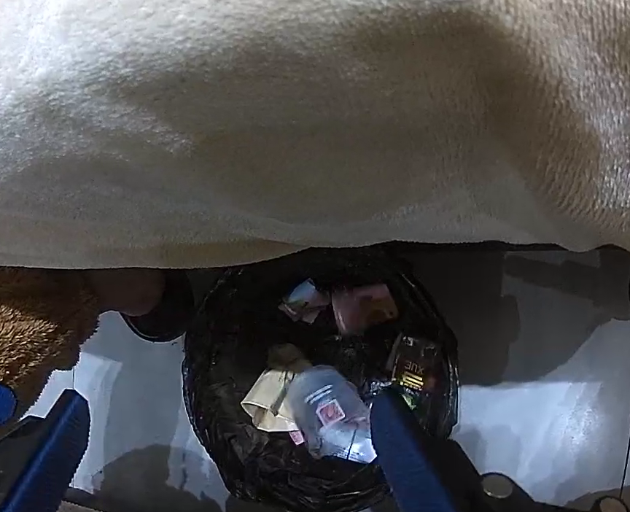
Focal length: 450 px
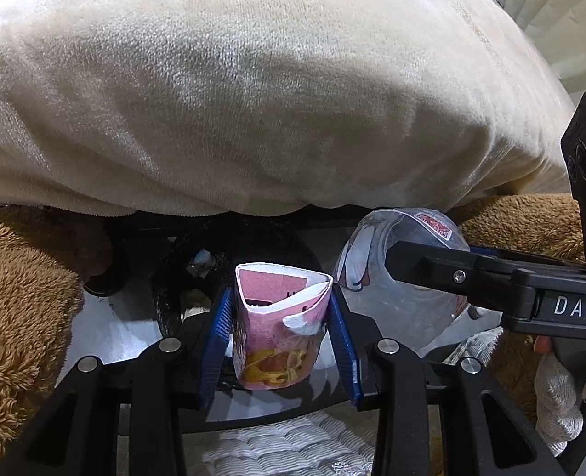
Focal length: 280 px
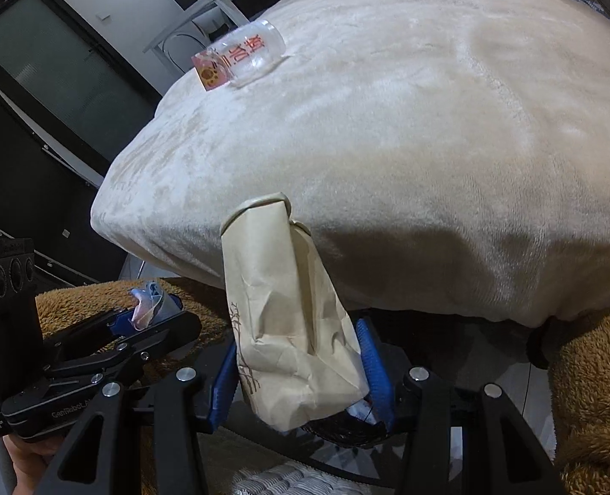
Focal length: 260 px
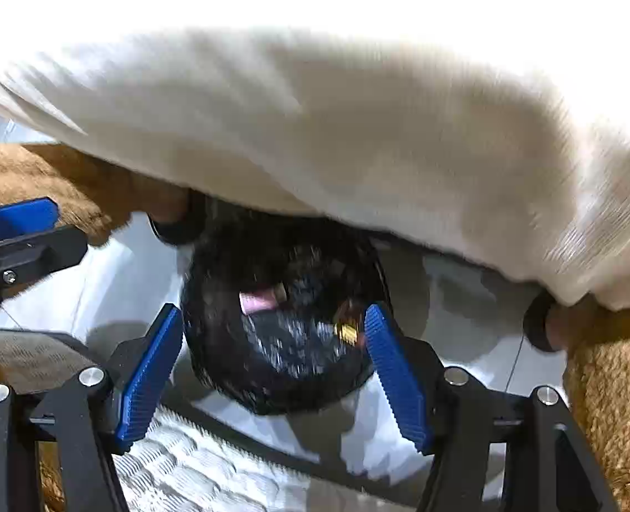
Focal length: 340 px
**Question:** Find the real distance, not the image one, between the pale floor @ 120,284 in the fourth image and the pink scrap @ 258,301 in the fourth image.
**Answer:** Approx. 30.2cm.

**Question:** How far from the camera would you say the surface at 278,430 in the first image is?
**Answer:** Approx. 46.3cm.

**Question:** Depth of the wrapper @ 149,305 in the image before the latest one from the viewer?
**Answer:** Approx. 12.9cm.

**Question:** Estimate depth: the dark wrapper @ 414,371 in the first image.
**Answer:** Approx. 43.6cm.

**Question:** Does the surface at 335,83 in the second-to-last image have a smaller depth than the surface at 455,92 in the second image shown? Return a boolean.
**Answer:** False

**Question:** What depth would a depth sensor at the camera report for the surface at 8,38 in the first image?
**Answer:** Approx. 8.0cm.

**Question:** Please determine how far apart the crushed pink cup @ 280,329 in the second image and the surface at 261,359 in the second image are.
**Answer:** Approx. 2.1cm.

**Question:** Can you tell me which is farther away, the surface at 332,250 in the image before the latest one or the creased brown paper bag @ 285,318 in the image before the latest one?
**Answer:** The surface at 332,250 in the image before the latest one.

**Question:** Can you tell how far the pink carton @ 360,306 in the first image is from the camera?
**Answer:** Approx. 47.4cm.

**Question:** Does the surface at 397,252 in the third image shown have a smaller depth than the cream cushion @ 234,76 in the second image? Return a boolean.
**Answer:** False

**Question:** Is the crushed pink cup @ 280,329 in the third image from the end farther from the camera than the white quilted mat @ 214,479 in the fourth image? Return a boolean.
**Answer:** False

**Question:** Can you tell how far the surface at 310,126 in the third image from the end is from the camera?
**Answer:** Approx. 12.9cm.

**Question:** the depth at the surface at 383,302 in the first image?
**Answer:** Approx. 46.6cm.

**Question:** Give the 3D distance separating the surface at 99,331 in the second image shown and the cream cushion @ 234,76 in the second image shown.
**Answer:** Approx. 50.9cm.

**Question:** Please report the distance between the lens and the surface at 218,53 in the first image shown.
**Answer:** Approx. 7.7cm.

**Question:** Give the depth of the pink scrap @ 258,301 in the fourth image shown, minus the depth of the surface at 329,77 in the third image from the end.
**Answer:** 38.0cm.

